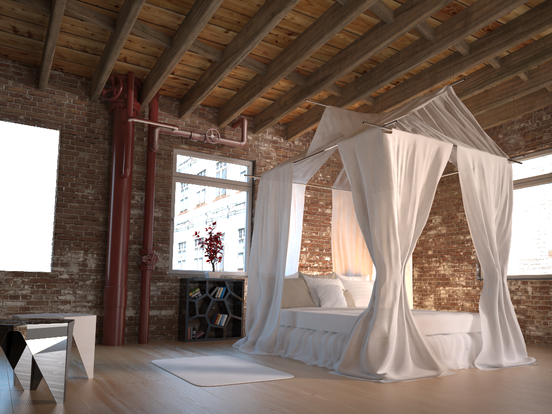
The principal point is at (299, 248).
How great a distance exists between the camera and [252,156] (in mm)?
7314

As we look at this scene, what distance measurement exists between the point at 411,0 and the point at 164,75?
9.25 ft

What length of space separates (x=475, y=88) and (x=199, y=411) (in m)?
5.24

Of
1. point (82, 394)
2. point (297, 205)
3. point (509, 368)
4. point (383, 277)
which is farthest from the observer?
point (297, 205)

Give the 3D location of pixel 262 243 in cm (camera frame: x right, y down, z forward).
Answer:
(-44, -6, 562)

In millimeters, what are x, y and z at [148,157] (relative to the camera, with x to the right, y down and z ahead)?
(-1983, -1184, 6222)

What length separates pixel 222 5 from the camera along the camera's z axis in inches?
184

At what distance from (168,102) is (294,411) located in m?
5.22

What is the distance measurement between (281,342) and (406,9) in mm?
3591

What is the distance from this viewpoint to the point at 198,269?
269 inches

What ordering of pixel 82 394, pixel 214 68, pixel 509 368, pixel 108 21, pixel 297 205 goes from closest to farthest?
pixel 82 394
pixel 509 368
pixel 108 21
pixel 214 68
pixel 297 205

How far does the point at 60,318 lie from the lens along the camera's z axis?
3466 mm

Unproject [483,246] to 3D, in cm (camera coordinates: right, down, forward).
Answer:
(182, -1, 471)

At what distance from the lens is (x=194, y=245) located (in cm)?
682

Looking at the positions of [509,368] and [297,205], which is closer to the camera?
[509,368]

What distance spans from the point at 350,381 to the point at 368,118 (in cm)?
272

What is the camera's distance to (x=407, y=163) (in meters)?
4.17

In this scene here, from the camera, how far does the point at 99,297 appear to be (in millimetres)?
6000

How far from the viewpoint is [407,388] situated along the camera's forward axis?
11.3ft

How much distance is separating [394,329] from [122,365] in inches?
96.5

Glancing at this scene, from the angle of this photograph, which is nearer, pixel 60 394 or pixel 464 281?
pixel 60 394

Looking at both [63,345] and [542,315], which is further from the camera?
[542,315]

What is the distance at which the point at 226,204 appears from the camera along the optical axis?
7.12m
